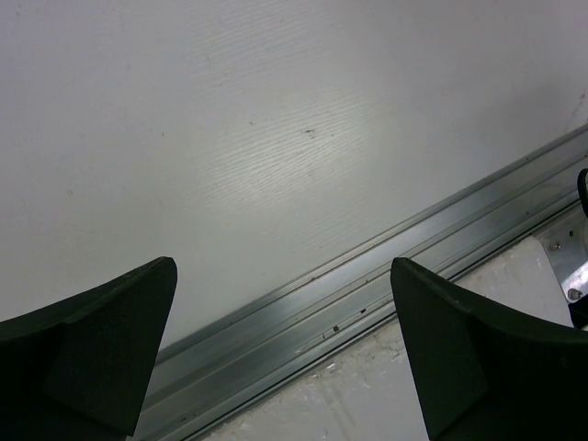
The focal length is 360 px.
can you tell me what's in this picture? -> it's a close look down at a mostly empty pale surface edged by a grooved metal strip, with two dark gripper fingers poking in from the bottom.
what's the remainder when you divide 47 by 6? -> 5
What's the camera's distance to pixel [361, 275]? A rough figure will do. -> 342 mm
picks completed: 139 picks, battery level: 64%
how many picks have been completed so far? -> 139 picks have been completed.
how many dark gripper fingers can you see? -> two
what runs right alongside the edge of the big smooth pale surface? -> a grooved metal rail
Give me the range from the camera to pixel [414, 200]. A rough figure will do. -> 358 mm
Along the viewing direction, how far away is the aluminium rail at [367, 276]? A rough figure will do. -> 344 mm
